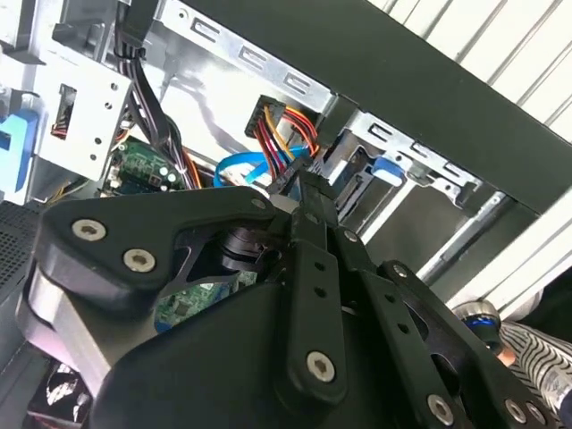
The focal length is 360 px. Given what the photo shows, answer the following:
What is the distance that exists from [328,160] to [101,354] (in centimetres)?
18.2

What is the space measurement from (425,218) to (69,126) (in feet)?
0.771

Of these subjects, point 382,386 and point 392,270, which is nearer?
point 382,386

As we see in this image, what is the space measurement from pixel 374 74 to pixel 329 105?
24 mm

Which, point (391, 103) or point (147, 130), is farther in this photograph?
point (147, 130)

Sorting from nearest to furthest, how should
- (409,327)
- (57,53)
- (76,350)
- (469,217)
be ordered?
(76,350) → (409,327) → (57,53) → (469,217)

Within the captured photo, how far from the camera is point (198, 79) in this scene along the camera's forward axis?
1.041 ft

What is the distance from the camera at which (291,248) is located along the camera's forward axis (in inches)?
3.81

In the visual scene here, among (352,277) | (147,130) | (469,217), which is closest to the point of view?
(352,277)

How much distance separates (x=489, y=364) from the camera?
0.090 meters

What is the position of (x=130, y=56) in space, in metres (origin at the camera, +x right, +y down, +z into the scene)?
(-0.079, -0.081, 0.181)

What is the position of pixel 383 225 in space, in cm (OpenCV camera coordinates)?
(9.1, 1.2, 32.5)

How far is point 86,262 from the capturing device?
65mm

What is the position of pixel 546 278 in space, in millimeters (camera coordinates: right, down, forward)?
(337, 84, 450)

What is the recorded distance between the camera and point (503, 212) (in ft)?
0.628

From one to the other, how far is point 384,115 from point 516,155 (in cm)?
7.1

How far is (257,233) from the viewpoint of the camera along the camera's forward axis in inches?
4.27

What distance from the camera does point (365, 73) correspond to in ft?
0.501

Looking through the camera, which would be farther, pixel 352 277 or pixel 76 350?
pixel 352 277

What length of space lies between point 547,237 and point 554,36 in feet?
0.742

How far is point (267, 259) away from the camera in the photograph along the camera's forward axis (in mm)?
111

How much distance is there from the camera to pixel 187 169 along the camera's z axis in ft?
0.928

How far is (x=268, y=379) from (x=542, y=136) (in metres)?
0.176
